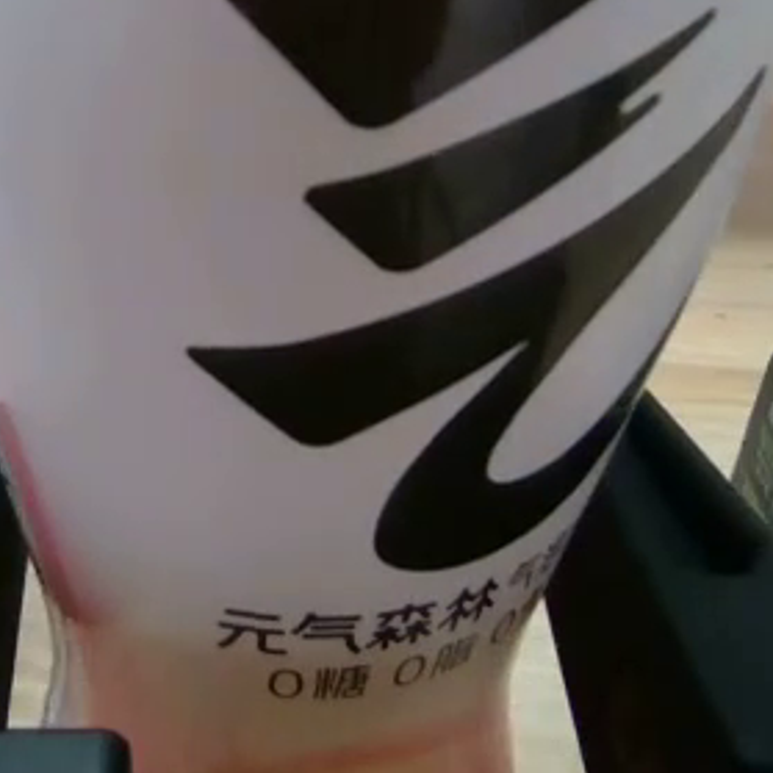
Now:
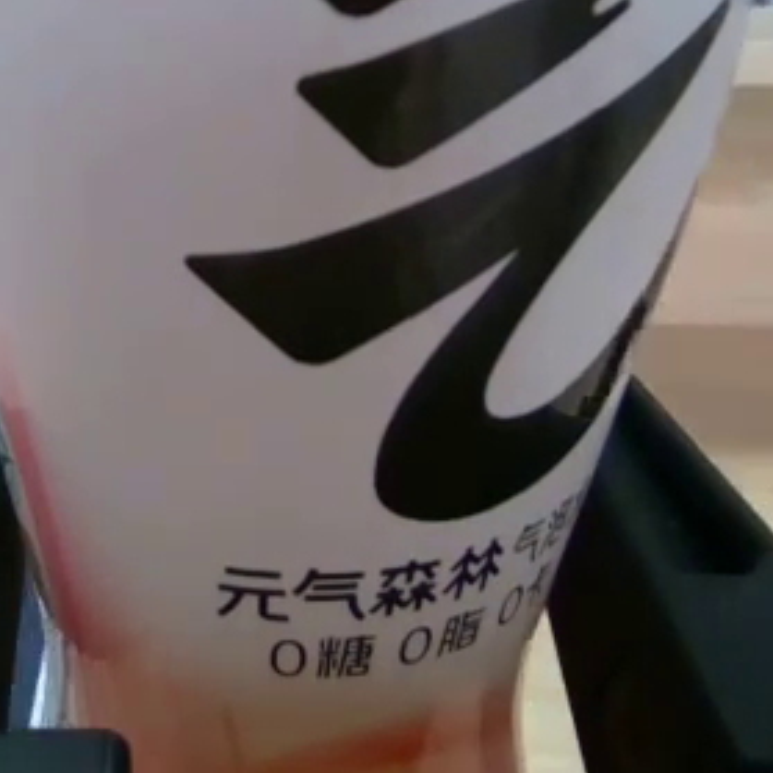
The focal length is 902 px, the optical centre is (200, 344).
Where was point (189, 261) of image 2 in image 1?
moved
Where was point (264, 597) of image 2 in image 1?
moved
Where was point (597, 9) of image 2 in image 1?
on the gripper
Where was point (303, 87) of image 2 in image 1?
moved
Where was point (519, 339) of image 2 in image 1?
moved
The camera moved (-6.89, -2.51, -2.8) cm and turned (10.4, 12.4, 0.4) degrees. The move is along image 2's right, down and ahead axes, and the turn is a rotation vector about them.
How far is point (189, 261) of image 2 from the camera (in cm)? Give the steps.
Same point in image 1: it moved, so can't triangulate
Depth by eye ≈ 5.8 cm
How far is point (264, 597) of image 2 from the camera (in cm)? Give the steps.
Same point in image 1: it moved, so can't triangulate
Depth by eye ≈ 7.3 cm
